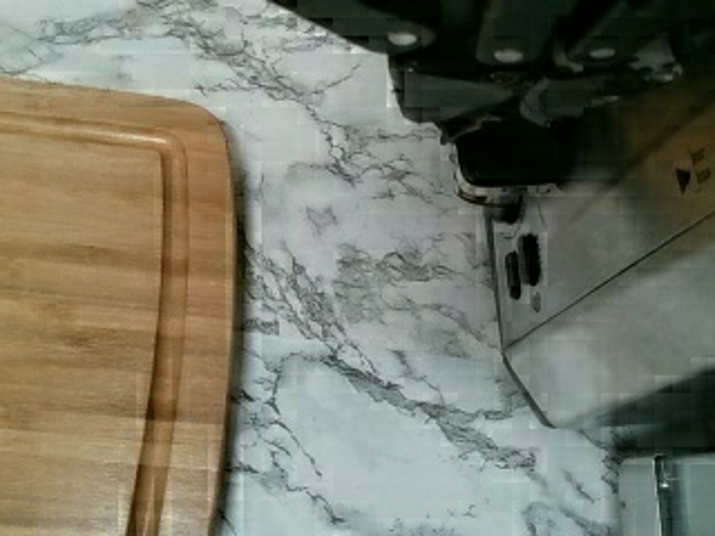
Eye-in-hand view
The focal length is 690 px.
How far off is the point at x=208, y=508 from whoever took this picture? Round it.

about 23 centimetres

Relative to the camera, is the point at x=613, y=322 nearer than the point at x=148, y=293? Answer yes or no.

yes

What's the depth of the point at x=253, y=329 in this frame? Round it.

about 26 centimetres

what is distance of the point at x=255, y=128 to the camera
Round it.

about 29 centimetres

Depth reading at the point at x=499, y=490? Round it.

about 25 centimetres

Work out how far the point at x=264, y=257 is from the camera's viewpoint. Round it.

about 27 centimetres

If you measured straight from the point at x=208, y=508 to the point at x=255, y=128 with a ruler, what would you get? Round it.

about 15 centimetres

